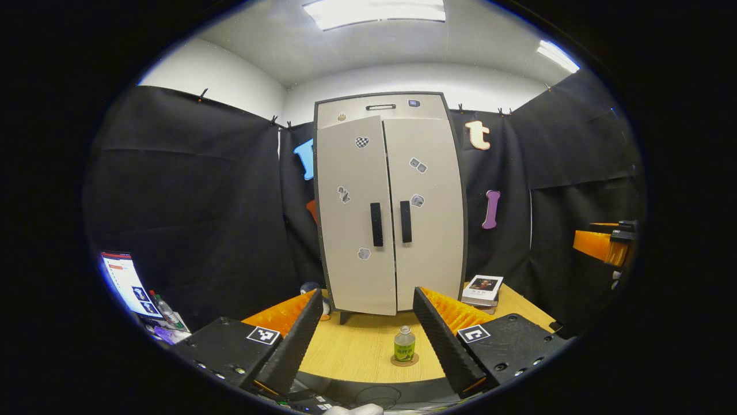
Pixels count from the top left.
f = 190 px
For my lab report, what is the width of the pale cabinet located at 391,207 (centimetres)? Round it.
Best guess: 48 centimetres.

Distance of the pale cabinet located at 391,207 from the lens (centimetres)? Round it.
The depth is 54 centimetres.

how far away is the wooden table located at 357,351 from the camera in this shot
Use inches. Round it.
Close to 19 inches.

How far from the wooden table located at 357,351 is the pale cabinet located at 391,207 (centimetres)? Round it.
They're about 61 centimetres apart.

